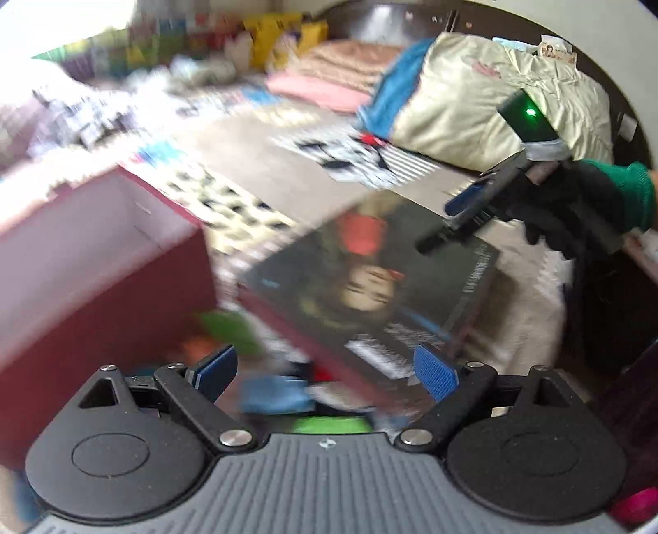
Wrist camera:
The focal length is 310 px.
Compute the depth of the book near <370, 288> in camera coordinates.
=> 28.6 cm
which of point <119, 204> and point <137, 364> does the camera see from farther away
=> point <119, 204>
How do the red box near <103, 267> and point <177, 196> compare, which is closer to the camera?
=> the red box near <103, 267>
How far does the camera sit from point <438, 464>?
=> 5.1 cm
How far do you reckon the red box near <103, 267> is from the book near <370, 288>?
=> 30.9 cm
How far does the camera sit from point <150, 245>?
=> 33.2 cm
